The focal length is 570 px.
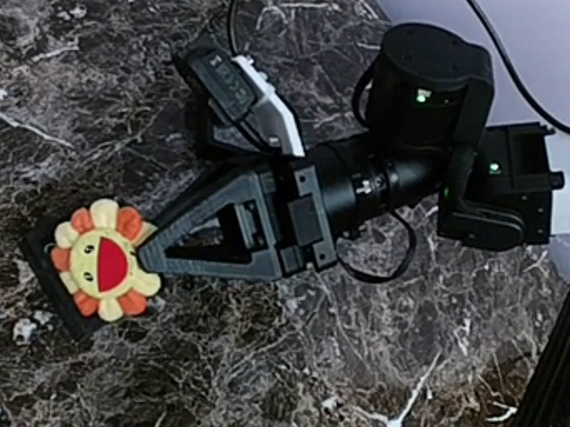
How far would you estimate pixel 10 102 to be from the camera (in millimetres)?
357

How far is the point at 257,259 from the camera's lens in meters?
0.325

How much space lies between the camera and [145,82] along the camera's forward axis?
1.435 ft

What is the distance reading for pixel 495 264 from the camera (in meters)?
0.634

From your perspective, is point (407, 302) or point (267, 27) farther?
point (267, 27)

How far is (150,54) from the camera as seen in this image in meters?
0.453

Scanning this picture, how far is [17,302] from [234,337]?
0.150 meters

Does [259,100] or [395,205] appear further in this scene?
[395,205]

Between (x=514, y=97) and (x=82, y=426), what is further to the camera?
(x=514, y=97)

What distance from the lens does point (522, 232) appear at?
343mm

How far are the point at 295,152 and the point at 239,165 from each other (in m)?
0.034

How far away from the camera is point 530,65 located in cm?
70.6

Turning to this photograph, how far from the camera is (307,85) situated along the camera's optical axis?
0.560 metres

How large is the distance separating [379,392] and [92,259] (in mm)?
257

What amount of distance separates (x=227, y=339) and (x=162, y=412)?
7.3cm

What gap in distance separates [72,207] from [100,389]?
0.386 ft

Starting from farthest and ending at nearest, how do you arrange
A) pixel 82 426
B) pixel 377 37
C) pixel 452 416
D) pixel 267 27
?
pixel 377 37 > pixel 267 27 > pixel 452 416 > pixel 82 426

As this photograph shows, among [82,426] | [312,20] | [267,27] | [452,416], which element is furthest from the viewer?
[312,20]

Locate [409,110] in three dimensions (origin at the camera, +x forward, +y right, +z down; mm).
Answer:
(314, 70, -57)

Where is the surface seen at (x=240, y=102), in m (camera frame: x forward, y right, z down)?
(0.317, -0.025, -0.062)

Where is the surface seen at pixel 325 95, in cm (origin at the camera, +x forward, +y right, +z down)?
(57.3, 4.1, -11.9)

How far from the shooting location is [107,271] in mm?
312

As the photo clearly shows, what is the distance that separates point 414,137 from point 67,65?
0.257m
